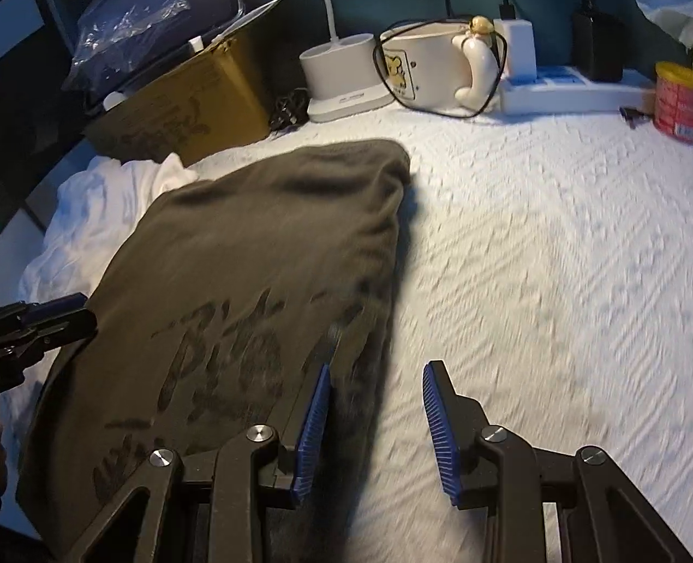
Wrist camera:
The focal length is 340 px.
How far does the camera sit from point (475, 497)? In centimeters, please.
6.1 centimeters
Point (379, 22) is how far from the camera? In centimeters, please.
30.1 centimeters
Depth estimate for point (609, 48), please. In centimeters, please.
17.1 centimeters
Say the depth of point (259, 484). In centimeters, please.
6.4 centimeters
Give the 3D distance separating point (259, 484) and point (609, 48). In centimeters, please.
36.6 centimeters
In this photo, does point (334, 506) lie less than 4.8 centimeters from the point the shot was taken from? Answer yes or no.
no
